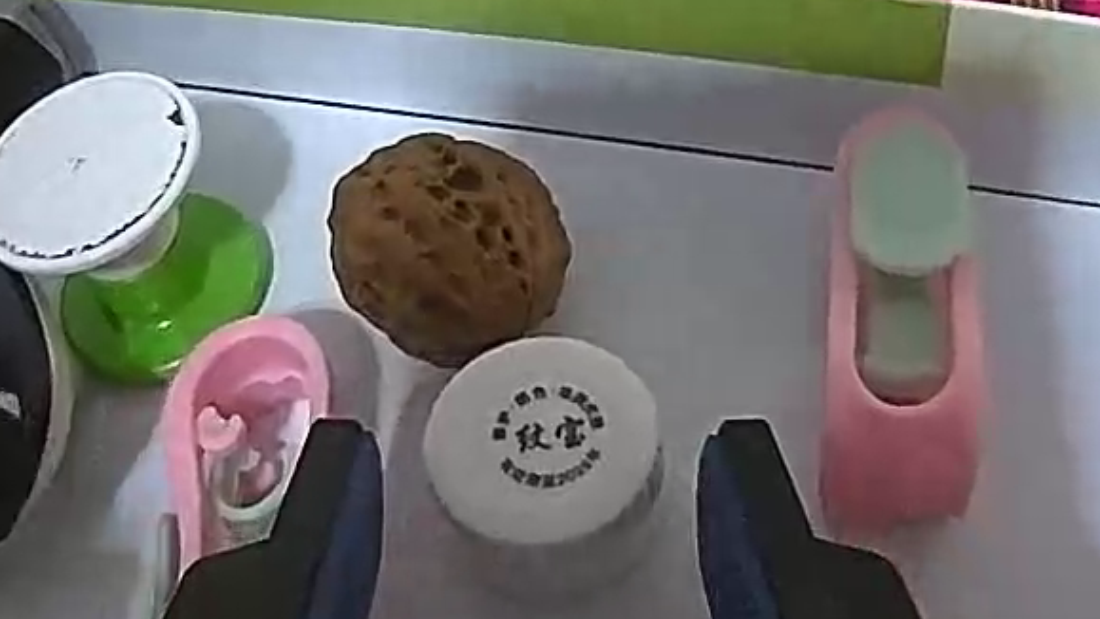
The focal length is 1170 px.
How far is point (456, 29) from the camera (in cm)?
16.8
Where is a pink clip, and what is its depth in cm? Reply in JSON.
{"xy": [244, 411], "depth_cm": 13.8}
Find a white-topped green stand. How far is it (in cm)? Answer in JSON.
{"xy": [111, 221], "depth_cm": 13.9}
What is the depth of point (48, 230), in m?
0.140
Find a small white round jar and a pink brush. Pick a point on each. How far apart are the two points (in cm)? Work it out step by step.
Small white round jar: at (548, 458), depth ≈ 12.5 cm
Pink brush: at (899, 344), depth ≈ 12.6 cm
Offset in the image plane ≈ 4.1 cm
Depth offset = 12.6 − 12.5 = 0.1 cm
Straight-line distance = √(offset in the image plane² + depth offset²) = √(4.1² + 0.1²) = 4.1 cm
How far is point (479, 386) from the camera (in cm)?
13.2
